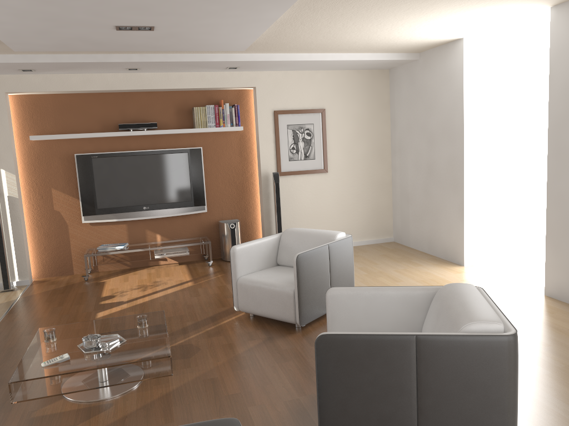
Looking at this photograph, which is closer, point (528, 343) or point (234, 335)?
point (528, 343)

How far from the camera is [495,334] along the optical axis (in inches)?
86.0

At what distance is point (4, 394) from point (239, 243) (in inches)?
146

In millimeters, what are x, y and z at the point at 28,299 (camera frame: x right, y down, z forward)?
(-2823, 951, 5424)

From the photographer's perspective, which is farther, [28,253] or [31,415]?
[28,253]

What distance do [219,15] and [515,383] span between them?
10.0 ft

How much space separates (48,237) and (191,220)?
182 cm

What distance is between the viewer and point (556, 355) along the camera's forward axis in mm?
3387

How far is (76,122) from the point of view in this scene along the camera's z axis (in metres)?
6.21

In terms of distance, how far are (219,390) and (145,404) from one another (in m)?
0.46

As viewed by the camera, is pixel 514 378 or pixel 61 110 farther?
pixel 61 110

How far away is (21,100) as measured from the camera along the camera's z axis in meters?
6.01

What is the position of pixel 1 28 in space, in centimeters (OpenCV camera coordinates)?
(-211, -138, 368)

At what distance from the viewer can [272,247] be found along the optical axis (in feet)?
15.7

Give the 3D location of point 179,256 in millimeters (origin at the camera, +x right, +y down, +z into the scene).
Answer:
(-1448, 600, 6778)

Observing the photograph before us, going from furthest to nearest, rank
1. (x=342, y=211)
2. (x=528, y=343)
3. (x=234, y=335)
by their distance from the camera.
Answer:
(x=342, y=211) → (x=234, y=335) → (x=528, y=343)

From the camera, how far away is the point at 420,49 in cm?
603

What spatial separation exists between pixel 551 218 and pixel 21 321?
5.02 m

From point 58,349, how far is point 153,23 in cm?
245

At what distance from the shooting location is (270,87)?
6600 millimetres

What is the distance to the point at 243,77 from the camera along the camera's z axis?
648 cm

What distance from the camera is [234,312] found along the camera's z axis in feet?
15.2

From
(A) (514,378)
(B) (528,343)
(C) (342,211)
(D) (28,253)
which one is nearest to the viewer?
(A) (514,378)
